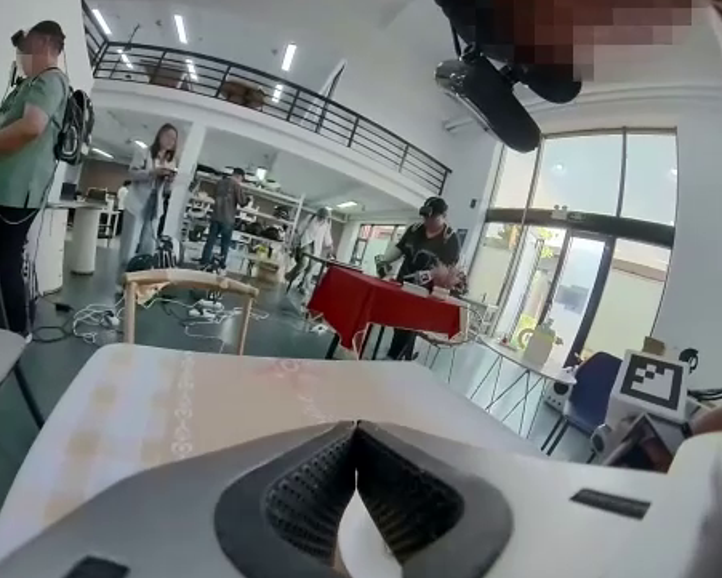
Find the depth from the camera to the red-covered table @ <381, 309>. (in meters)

1.268

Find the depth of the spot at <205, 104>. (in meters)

3.028

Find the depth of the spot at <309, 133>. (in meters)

3.892

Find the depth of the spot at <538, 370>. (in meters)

0.813

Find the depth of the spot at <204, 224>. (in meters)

3.742

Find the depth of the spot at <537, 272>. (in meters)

3.883

